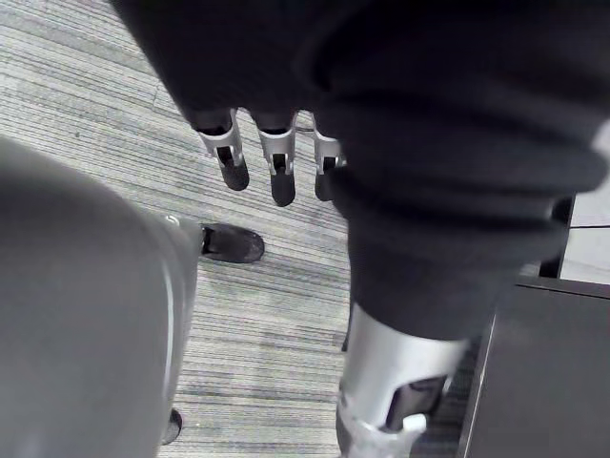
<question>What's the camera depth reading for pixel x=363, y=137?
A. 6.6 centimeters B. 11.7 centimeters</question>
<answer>A</answer>
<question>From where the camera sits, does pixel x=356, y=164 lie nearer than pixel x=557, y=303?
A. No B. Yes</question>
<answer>B</answer>
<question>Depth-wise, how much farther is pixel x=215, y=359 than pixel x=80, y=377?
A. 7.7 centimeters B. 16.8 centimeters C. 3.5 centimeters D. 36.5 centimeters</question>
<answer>D</answer>
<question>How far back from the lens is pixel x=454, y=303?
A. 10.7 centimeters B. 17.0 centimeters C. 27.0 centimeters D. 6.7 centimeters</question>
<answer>D</answer>
